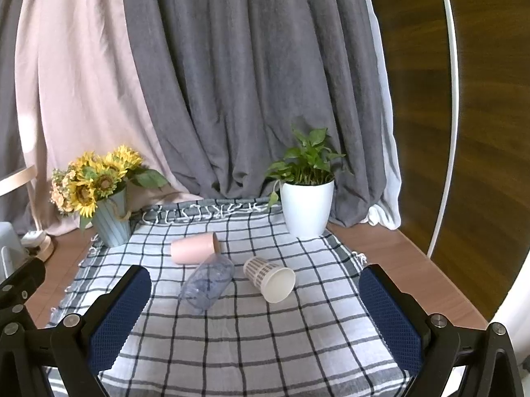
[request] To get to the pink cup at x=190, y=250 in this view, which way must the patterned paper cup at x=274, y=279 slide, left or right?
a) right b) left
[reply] b
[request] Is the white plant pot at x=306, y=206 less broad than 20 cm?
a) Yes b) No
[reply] a
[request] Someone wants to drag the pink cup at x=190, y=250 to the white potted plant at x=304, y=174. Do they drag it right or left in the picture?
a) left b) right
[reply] b
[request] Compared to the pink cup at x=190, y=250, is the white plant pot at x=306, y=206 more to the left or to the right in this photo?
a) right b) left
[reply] a
